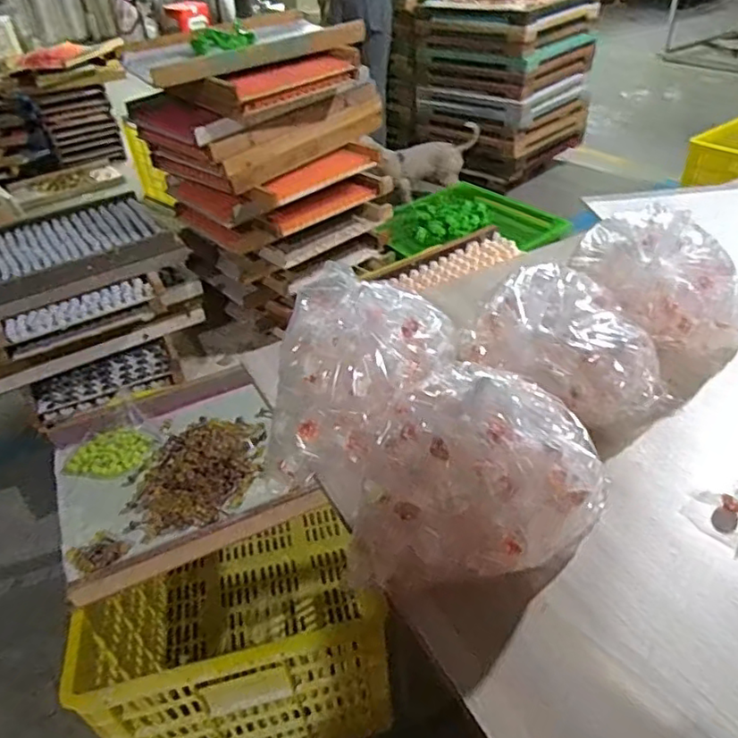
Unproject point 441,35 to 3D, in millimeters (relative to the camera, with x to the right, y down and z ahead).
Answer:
(293, -1344, 2397)

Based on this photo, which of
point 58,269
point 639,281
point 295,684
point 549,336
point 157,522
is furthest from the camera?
point 58,269

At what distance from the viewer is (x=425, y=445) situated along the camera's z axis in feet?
1.628

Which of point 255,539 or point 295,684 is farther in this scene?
point 255,539

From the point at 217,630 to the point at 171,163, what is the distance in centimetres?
119.3

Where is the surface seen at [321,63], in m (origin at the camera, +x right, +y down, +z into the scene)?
(-0.116, -0.743, 1.450)

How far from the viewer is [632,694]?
437 millimetres

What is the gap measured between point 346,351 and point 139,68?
4.305 feet

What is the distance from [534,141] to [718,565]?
2.212 metres

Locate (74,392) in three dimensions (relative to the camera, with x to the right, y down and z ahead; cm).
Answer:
(-70.6, 5.7, 142.8)

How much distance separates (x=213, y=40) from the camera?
1.554 metres

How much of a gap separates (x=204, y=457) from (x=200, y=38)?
1.134 m

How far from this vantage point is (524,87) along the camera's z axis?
2210 mm

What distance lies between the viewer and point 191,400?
1.167m

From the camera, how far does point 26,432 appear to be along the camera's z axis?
4.679ft

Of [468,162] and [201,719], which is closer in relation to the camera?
[201,719]

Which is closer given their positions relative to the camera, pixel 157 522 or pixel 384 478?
pixel 384 478

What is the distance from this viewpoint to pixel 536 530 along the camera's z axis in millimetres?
459

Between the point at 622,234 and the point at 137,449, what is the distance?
2.794ft

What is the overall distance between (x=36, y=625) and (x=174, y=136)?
1197 mm

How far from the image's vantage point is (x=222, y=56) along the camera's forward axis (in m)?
1.488

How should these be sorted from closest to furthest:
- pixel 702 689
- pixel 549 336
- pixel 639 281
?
pixel 702 689, pixel 549 336, pixel 639 281

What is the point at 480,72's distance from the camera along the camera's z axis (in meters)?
2.293
